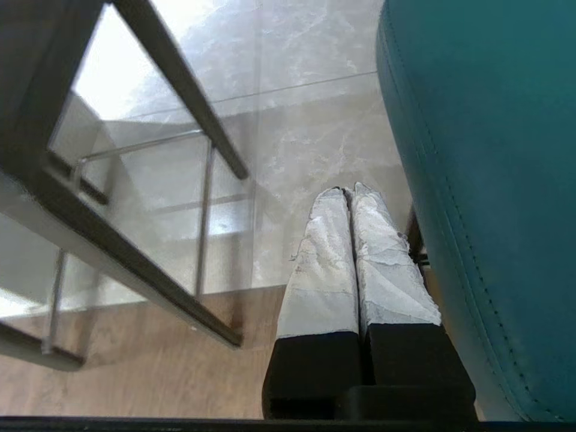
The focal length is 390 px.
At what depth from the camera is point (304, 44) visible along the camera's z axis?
1.21 metres

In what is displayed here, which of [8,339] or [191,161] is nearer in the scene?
[8,339]

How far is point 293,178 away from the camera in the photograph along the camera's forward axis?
3.118 ft

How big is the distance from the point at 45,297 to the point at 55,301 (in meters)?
0.19

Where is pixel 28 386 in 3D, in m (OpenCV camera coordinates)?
(-0.543, 0.359, 0.839)

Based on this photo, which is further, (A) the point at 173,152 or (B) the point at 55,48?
(A) the point at 173,152

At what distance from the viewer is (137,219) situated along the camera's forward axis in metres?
1.00

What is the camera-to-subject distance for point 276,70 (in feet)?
3.85

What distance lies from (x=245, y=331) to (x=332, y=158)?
0.45 meters

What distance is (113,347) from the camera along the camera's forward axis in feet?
2.74

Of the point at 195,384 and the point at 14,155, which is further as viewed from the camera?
the point at 195,384

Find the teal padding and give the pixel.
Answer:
(557,210)

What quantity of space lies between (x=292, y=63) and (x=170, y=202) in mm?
549

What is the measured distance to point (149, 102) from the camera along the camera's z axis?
4.063 ft

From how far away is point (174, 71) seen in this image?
0.68 m

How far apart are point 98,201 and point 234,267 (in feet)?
1.42

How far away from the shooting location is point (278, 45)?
1.23 meters

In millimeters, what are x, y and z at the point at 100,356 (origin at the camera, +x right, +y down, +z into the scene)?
(-392, 294, 833)
